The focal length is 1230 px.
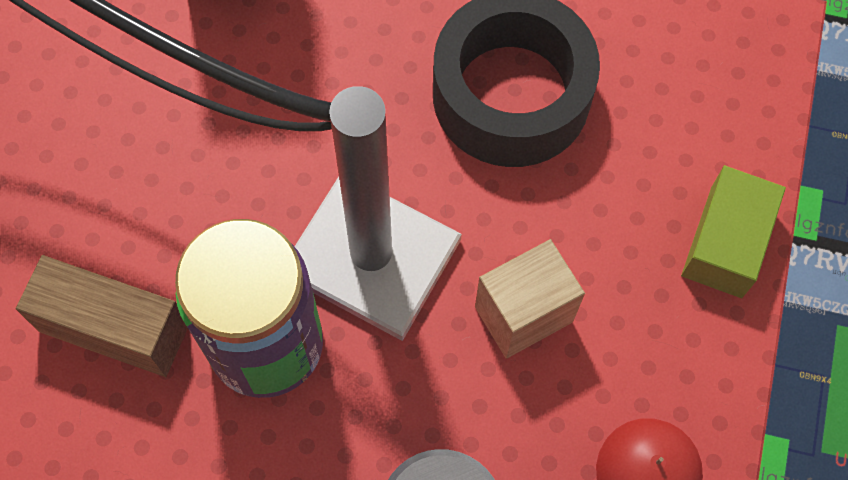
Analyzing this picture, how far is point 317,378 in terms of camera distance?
31.12 inches

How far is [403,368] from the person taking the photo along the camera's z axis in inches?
31.23

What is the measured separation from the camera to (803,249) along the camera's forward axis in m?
1.769

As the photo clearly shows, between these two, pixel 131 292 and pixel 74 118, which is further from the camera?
pixel 74 118

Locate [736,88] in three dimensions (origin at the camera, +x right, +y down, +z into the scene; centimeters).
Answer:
(22.0, -10.6, 86.5)

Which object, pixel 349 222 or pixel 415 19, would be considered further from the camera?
pixel 415 19

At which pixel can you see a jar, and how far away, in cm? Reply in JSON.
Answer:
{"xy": [250, 307], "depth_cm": 66.5}

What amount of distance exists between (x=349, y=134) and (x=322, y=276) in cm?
20.7

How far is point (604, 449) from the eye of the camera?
2.416 feet

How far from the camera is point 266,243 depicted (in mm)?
678

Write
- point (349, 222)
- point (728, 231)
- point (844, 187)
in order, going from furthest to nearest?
point (844, 187) > point (728, 231) > point (349, 222)

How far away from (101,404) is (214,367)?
0.091 m

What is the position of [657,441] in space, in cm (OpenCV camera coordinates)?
(13.7, 11.8, 72.1)

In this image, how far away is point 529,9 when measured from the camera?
83.1 centimetres

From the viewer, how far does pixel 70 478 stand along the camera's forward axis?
2.517ft

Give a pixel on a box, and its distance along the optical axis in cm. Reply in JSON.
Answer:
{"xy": [733, 232], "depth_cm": 78.7}

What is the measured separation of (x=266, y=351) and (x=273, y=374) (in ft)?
0.164

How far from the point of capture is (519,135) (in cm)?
79.9

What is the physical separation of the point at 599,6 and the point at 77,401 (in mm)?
453
